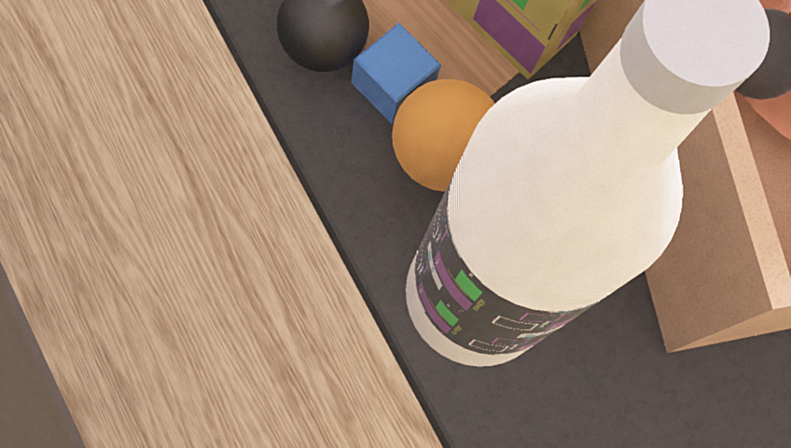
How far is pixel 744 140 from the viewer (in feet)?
1.380

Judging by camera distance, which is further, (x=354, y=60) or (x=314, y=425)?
(x=314, y=425)

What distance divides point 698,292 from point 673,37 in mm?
263

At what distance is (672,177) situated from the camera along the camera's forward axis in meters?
0.306

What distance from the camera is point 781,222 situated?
53.9 centimetres

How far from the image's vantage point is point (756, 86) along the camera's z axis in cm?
50.3

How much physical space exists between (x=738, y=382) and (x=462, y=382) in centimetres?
14.5

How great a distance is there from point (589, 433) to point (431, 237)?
15.6 cm

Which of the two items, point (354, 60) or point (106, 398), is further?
point (106, 398)

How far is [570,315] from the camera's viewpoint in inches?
15.02

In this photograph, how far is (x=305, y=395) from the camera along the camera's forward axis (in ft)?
4.601

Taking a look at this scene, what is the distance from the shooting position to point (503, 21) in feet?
1.723

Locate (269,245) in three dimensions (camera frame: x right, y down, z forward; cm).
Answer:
(-18.4, 3.2, 145.5)

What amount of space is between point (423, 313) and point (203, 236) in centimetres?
101.7

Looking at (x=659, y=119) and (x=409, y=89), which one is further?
(x=409, y=89)

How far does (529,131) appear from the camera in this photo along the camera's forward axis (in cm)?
30.6

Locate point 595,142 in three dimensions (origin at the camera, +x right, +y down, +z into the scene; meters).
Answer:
(0.055, -0.022, 0.275)
